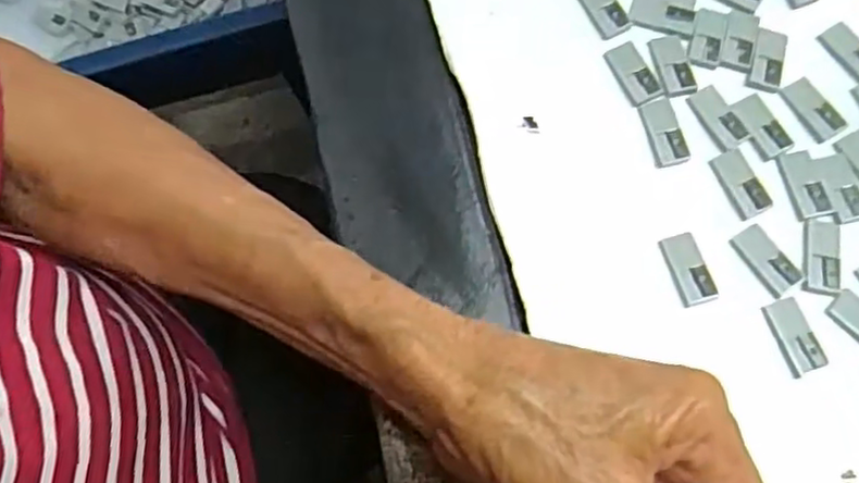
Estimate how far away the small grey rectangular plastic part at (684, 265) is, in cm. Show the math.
Edges: (674, 235), (703, 302)
Physical size ≈ 2.7 cm
Size in the image = √((703 − 674)² + (302 − 235)²) = 73 px
Focal length ≈ 720 px
Depth = focal length × physical size / size in the image = 720 × 2.7 / 73 = 26.6 cm
